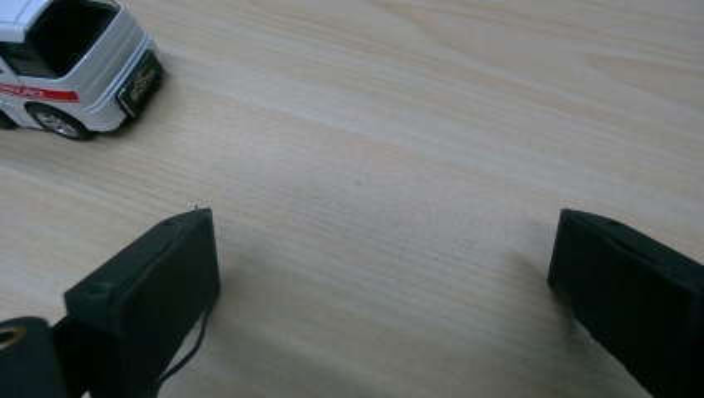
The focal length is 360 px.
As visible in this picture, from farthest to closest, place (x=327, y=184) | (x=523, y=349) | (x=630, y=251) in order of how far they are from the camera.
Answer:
(x=327, y=184) > (x=523, y=349) > (x=630, y=251)

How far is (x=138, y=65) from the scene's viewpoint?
0.117 meters

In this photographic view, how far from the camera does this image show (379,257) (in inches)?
4.05

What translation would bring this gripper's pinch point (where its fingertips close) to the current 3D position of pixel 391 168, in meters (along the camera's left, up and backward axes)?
(-0.004, 0.019, -0.005)

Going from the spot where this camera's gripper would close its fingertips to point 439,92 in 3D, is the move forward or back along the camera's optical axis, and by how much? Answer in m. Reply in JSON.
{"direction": "forward", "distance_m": 0.020}

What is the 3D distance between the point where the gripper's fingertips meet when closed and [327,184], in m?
0.021

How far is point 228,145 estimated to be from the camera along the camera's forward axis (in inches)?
4.74

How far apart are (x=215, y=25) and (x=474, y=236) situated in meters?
0.131

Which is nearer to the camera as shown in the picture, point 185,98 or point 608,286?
point 608,286

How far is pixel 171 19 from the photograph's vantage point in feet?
0.493

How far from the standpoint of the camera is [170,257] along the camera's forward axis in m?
0.063

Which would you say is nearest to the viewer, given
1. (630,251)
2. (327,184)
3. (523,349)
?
(630,251)

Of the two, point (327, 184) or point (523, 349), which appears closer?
point (523, 349)

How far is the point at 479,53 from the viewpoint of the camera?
142mm

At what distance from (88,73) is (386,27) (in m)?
0.107

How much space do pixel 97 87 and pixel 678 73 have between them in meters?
0.204

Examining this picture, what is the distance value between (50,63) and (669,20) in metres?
0.225

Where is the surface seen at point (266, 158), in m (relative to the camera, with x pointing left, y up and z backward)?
(0.027, 0.014, -0.118)

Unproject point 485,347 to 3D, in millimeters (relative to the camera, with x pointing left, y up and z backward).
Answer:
(-35, -38, -92)

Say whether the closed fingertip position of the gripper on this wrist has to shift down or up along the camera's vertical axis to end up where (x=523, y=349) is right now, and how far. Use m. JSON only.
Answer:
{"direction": "down", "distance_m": 0.030}

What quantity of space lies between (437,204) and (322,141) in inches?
1.70

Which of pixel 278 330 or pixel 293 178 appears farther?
pixel 293 178

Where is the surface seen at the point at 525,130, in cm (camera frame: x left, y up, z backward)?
(-6.1, 2.4, -12.4)

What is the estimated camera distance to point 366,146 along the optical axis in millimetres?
121

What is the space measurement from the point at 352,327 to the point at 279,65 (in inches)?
3.92

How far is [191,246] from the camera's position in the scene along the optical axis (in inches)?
2.75

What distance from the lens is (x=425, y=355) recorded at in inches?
3.58
